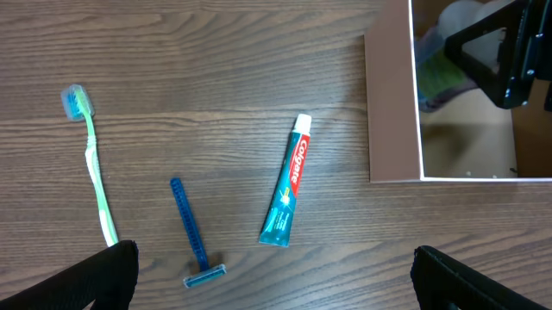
What would it take, sideways and vertically, for the arm to point at the blue razor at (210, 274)?
(1) right 6.8 cm; down 16.3 cm
(2) left 6.8 cm; down 16.3 cm
(3) left 6.8 cm; up 16.3 cm
(4) right 6.8 cm; up 16.3 cm
(2)
to reach the green toothbrush do the jaws go right?
(1) No
(2) Yes
(1)
How far is the toothpaste tube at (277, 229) in front of your fingers, counting only the gripper's forward direction?
(1) 16.5 cm
(2) 34.5 cm
(1)
The blue razor: how far in front of the fingers, along the direction the hand points?
(1) 9.4 cm
(2) 13.3 cm
(2)
How far does the arm still need to advance before the fingertips are even with the green toothbrush?
(1) 44.8 cm
(2) 22.3 cm
(2)
